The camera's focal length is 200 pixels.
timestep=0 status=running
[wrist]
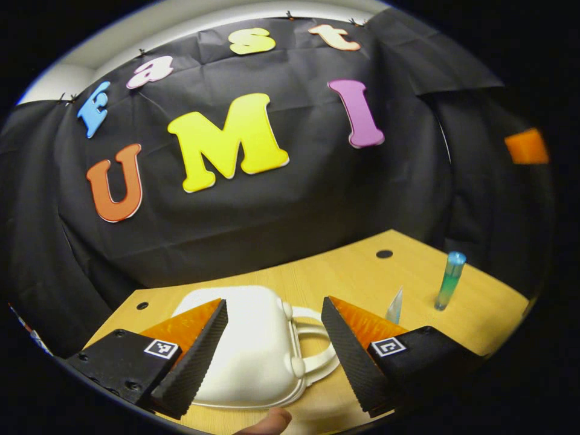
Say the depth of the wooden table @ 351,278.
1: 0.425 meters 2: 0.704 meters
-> 1
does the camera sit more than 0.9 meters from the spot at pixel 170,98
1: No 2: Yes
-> 1
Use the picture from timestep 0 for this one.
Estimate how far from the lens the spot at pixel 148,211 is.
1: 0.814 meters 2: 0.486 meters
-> 2
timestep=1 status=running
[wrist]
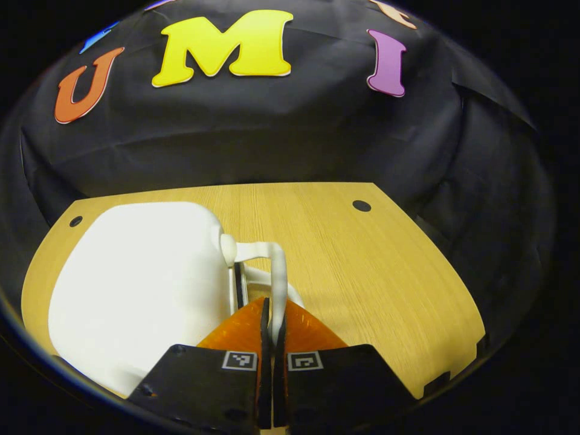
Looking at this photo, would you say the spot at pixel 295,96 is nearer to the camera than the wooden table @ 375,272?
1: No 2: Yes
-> 1
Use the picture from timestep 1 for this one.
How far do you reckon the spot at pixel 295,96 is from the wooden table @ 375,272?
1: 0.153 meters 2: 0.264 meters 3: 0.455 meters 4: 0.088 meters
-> 3
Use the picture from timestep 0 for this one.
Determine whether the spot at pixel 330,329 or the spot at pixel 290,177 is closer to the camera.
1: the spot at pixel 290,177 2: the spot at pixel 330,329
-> 2
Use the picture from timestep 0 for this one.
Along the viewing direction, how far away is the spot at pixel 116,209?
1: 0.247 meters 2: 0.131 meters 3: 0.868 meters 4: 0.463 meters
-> 4
